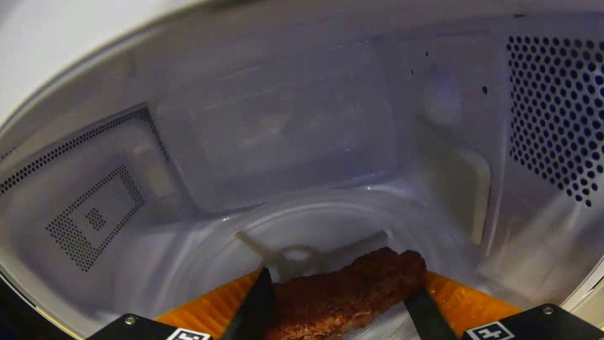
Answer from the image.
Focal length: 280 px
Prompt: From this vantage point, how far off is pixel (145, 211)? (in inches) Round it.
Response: 11 inches.

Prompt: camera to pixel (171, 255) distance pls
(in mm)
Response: 256 millimeters.

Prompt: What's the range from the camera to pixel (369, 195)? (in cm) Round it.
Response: 27 centimeters.

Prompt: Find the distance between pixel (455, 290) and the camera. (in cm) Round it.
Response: 10 centimeters.

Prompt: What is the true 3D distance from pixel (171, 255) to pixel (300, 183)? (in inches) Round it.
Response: 7 inches.

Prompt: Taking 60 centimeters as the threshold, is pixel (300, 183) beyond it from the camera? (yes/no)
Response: No.

